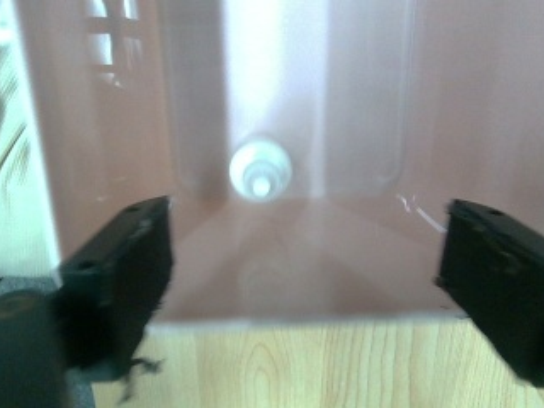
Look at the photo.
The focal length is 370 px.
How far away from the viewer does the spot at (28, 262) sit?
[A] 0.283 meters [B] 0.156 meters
A
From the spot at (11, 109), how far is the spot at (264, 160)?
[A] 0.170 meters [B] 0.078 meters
A
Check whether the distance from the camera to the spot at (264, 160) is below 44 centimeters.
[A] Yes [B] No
A
